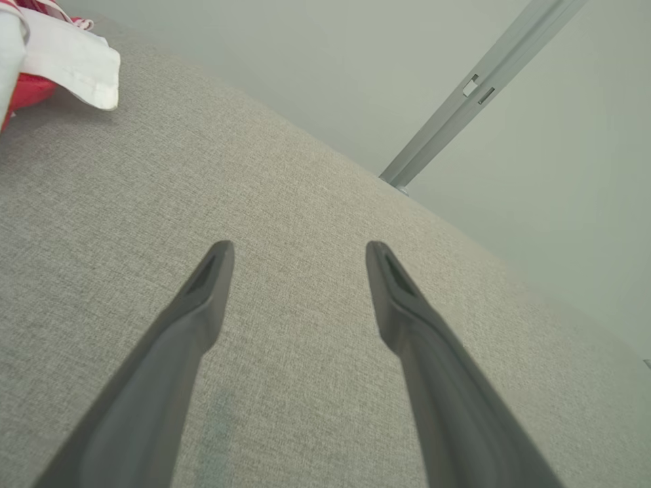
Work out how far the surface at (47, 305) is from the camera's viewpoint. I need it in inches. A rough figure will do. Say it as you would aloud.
five inches

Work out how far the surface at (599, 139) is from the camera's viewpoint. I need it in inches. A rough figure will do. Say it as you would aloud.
twenty-five inches

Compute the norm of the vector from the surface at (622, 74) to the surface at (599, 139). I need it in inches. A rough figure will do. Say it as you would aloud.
four inches

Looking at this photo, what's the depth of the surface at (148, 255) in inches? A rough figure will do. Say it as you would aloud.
seven inches

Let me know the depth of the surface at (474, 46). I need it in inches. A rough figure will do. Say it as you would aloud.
twenty-one inches

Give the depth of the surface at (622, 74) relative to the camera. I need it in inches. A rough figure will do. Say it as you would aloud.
twenty-two inches

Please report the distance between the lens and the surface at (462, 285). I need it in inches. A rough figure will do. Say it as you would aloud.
thirteen inches

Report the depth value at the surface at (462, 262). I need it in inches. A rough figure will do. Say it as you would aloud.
fifteen inches

